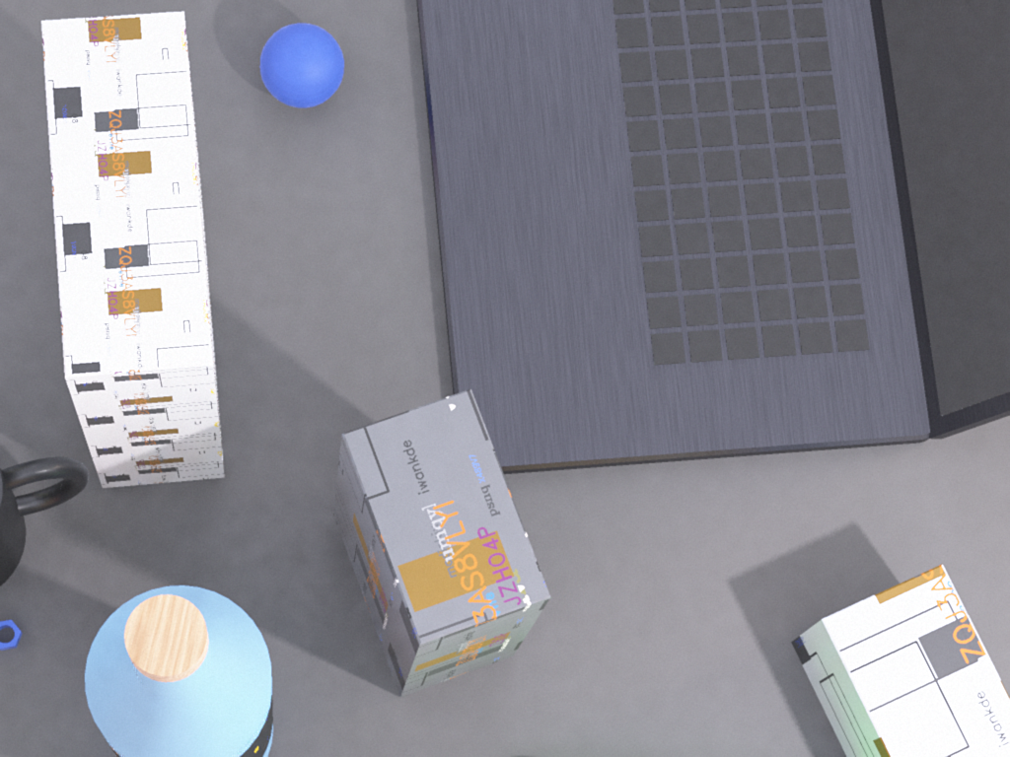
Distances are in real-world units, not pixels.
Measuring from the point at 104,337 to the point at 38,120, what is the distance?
285 mm

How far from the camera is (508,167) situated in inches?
49.85

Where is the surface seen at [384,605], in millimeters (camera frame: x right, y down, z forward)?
(-55, 104, 1129)

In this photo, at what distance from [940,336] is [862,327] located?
40mm

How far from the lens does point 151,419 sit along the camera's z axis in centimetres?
109.2

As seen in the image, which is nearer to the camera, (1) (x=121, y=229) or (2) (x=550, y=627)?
(1) (x=121, y=229)

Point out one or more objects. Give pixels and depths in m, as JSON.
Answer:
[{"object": "box", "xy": [436, 542], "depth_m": 1.046}, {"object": "ball", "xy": [302, 65], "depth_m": 1.239}]

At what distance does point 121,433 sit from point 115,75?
168mm

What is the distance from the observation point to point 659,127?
1279 mm

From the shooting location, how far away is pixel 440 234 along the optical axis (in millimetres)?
1256

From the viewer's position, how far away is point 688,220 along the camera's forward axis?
126.7 centimetres

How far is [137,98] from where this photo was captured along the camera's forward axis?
103.9 centimetres

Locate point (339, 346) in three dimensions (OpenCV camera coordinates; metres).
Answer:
(-0.083, -0.016, 1.247)

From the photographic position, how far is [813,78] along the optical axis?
4.239 ft

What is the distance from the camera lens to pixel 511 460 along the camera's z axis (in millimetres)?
1228

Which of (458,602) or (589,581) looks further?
(589,581)

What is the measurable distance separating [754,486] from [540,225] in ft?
0.562
